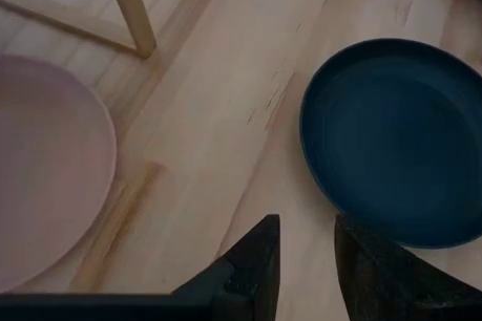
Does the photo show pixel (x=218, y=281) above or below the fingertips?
below
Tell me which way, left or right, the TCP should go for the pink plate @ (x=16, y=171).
left
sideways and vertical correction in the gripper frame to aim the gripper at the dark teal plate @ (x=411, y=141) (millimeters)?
right by 109 mm and down by 23 mm
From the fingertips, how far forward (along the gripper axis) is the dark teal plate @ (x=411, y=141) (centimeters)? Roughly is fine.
21 cm
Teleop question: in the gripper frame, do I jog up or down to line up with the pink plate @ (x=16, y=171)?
down
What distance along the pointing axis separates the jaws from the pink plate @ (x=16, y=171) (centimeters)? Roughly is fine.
16 cm
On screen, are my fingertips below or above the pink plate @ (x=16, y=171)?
below
